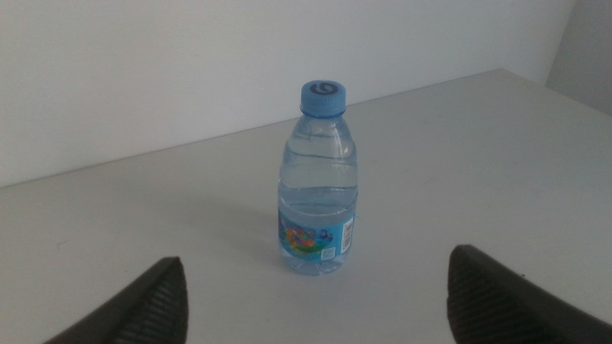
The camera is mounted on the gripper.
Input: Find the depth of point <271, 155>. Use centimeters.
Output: 55.9 centimeters
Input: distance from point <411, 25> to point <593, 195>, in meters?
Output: 0.325 meters
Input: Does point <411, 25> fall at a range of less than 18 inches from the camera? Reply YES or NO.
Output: NO
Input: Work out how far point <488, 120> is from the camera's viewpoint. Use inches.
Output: 25.5 inches
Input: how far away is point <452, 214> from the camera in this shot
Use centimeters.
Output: 46.5 centimeters
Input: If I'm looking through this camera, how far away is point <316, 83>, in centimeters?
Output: 31.5 centimeters
